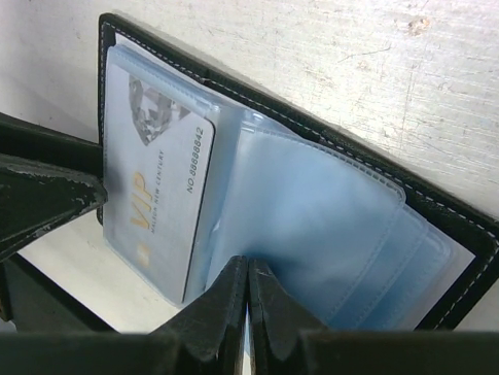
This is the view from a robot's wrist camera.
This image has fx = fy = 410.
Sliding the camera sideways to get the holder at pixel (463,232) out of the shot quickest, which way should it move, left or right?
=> Left.
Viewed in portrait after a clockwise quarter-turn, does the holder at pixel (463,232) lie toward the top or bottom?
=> Bottom.
